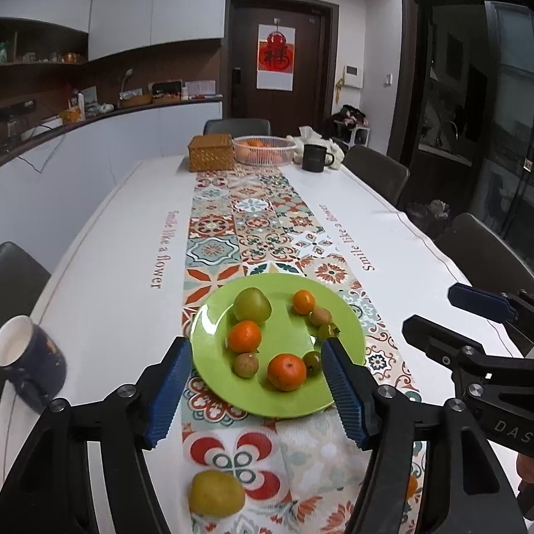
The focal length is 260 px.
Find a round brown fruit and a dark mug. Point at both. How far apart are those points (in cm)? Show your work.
Round brown fruit: at (246, 364), depth: about 26.2 cm
Dark mug: at (315, 154), depth: about 82.0 cm
Difference in the image plane: about 57.4 cm
Depth difference = 82.0 - 26.2 = 55.8 cm
Straight-line distance = sqrt(difference in the image plane^2 + depth difference^2) = sqrt(57.4^2 + 55.8^2) = 80.1 cm
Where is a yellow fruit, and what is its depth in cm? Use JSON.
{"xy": [216, 493], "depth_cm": 14.7}
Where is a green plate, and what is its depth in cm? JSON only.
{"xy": [285, 332], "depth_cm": 32.5}
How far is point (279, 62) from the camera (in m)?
1.661
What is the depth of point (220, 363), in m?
0.278
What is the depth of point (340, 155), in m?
0.948
